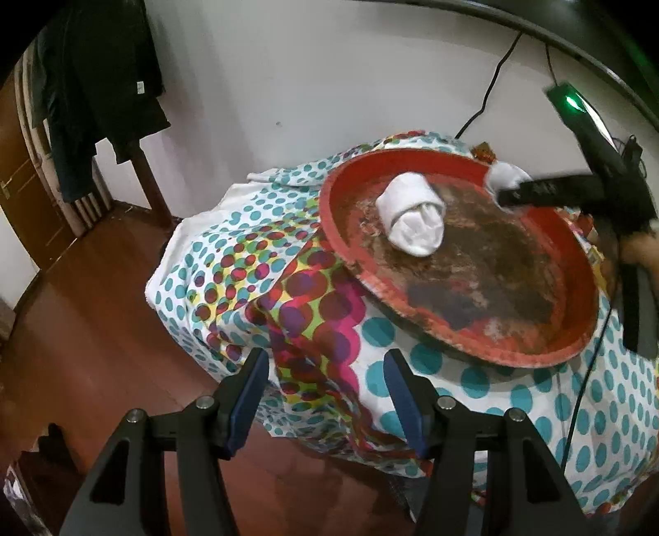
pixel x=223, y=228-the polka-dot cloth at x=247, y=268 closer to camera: The polka-dot cloth at x=247, y=268.
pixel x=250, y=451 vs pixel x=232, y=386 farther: Pixel x=250, y=451.
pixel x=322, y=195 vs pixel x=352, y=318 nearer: Pixel x=352, y=318.
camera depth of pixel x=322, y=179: 0.53 m.
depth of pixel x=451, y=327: 0.17 m.
